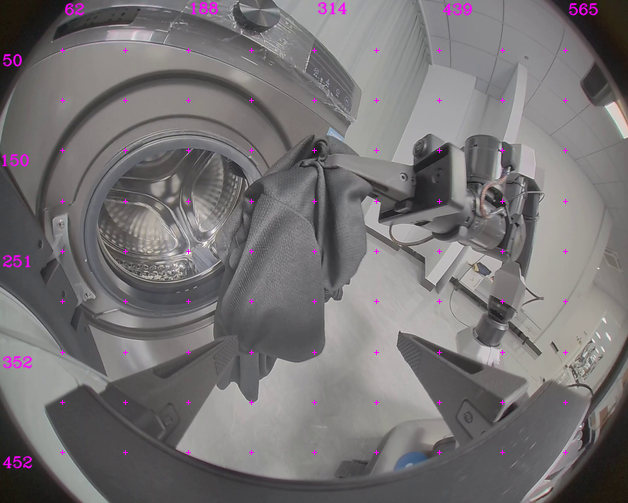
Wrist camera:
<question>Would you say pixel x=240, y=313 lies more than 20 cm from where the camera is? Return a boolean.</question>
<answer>False</answer>
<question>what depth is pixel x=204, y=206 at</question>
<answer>Somewhere near 47.9 cm.</answer>
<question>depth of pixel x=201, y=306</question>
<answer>31.0 cm.</answer>
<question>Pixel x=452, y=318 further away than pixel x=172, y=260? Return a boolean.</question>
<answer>True</answer>
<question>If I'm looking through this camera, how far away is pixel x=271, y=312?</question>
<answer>It's about 12.2 cm away.</answer>
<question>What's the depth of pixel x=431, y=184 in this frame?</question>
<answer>11.1 cm.</answer>
